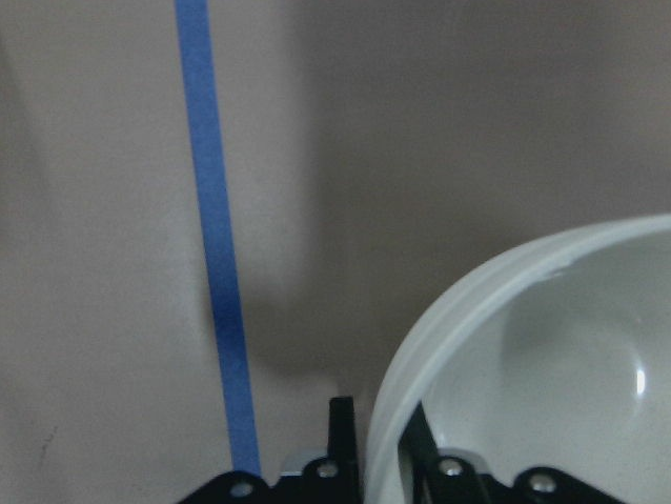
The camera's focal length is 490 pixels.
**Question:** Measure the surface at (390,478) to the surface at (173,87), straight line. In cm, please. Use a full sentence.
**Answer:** In the real scene, the surface at (390,478) and the surface at (173,87) are separated by 14.1 centimetres, point to point.

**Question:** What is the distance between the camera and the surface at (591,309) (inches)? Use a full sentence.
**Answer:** The estimated depth of the surface at (591,309) from the camera is 7.0 inches.

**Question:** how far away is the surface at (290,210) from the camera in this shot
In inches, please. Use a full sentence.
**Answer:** The estimated depth of the surface at (290,210) from the camera is 6.9 inches.

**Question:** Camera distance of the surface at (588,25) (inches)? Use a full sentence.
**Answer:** The distance from the camera to the surface at (588,25) is 6.8 inches.

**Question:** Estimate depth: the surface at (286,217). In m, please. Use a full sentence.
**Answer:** In camera coordinates, the surface at (286,217) has a depth of 0.175 metres.

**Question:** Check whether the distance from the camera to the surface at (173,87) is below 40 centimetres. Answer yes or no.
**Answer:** yes

